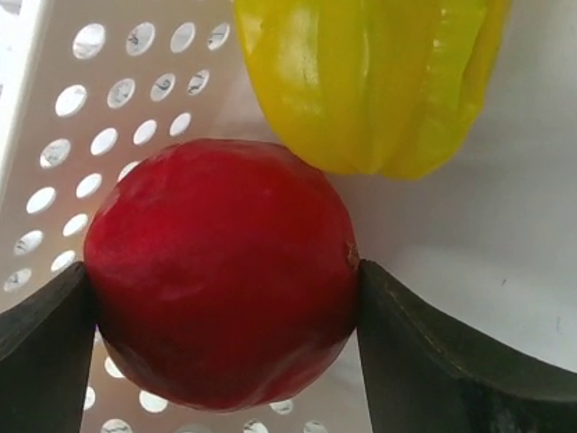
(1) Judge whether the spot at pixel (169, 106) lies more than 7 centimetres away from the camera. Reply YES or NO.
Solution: YES
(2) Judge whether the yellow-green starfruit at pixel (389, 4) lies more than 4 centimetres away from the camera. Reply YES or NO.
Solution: YES
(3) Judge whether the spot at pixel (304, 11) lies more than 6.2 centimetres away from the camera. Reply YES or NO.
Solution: YES
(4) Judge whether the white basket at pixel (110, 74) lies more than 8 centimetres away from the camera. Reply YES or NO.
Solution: YES
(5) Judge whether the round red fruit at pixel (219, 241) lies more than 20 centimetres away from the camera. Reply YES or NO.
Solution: NO
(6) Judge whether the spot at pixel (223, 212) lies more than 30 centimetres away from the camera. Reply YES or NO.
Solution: NO
